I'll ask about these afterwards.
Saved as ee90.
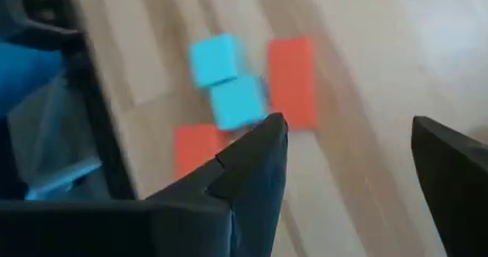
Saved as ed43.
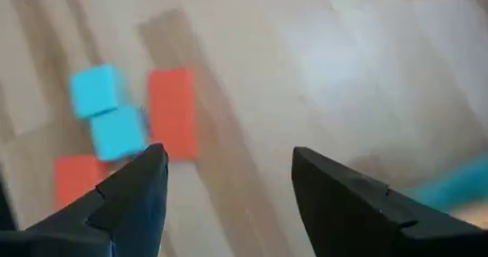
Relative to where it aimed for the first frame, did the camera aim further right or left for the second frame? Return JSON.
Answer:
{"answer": "right"}
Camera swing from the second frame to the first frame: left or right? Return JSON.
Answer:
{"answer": "left"}
